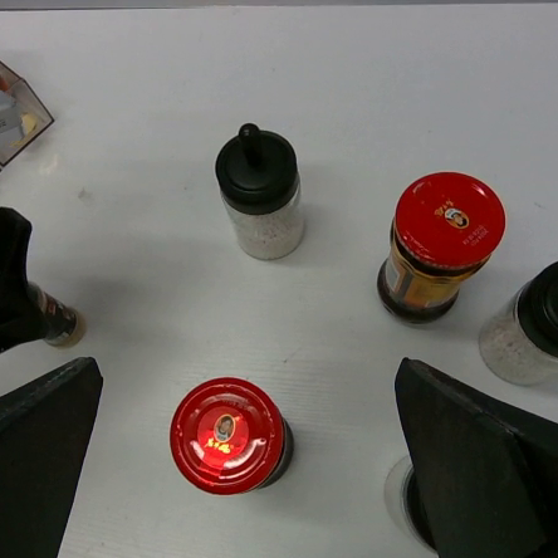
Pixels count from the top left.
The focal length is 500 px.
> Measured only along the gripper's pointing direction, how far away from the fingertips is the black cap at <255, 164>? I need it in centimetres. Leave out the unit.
22.8
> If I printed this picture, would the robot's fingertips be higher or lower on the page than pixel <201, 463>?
higher
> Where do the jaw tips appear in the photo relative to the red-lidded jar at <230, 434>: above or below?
above
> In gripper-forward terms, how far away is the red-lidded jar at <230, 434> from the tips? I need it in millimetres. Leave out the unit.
44
